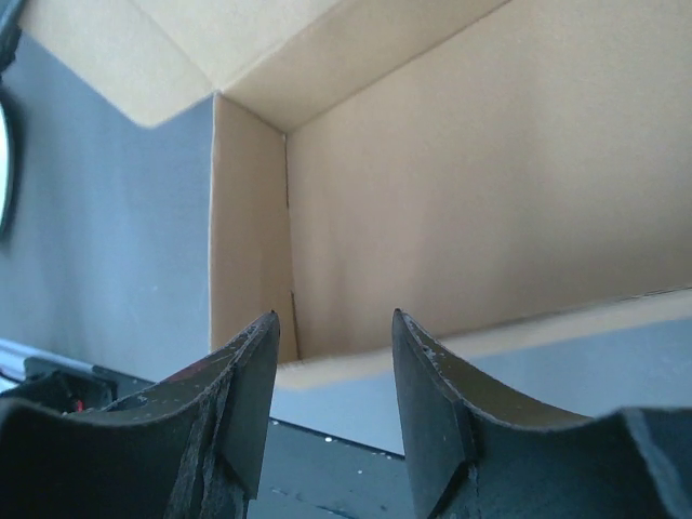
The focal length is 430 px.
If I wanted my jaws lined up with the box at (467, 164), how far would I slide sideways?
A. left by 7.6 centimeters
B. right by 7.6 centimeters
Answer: B.
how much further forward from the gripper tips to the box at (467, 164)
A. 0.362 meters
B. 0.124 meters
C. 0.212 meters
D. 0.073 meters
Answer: B.
